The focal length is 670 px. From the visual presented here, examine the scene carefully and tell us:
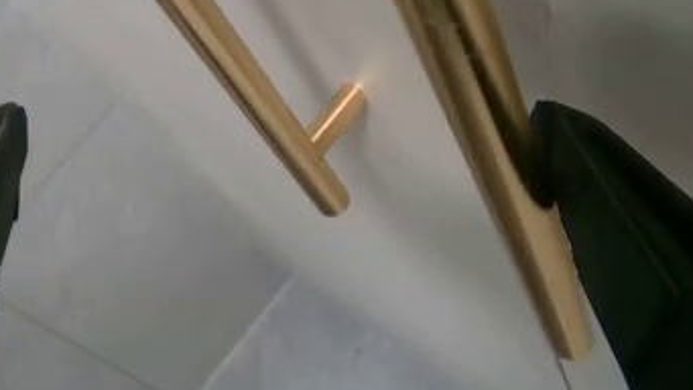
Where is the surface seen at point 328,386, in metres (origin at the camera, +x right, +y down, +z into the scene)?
(-0.026, 0.230, 0.827)

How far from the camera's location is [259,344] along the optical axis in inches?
32.96

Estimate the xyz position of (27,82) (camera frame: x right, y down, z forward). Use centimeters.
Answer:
(-25.0, -8.8, 48.5)

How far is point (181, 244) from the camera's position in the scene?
0.68 meters

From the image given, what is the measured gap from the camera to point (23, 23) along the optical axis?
46.5cm

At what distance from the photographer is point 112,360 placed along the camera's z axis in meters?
0.69

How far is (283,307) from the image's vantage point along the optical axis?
834 mm

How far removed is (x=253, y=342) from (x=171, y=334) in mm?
126

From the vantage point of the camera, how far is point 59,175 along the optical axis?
544mm

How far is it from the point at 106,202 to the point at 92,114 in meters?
0.09

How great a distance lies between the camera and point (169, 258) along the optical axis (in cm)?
68.0

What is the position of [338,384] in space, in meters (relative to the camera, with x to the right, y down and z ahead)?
(-0.014, 0.226, 0.824)

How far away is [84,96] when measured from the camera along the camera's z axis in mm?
528

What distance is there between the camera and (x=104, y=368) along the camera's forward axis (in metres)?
0.69

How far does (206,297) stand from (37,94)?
12.88 inches
